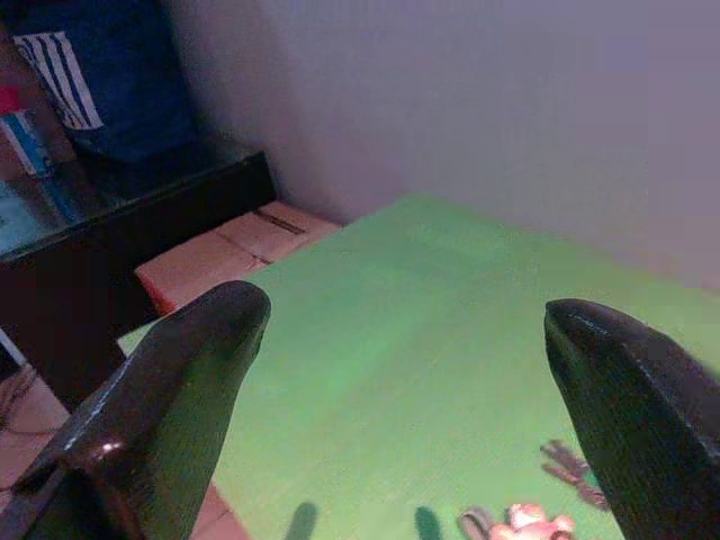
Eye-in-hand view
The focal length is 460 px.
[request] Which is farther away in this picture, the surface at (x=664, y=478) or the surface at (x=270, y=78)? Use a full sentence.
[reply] Between the surface at (x=664, y=478) and the surface at (x=270, y=78), the greater distance from the camera belongs to the surface at (x=270, y=78).
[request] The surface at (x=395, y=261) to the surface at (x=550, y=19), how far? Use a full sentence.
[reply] A straight line from the surface at (x=395, y=261) to the surface at (x=550, y=19) would be 28.6 cm long.
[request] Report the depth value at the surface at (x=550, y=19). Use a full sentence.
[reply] From the lens, the surface at (x=550, y=19) is about 42.6 cm away.
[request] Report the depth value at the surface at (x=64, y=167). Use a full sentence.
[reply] The surface at (x=64, y=167) is at a depth of 92.0 cm.
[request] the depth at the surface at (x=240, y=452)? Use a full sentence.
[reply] Measured from the camera, the surface at (x=240, y=452) is 34.1 cm away.
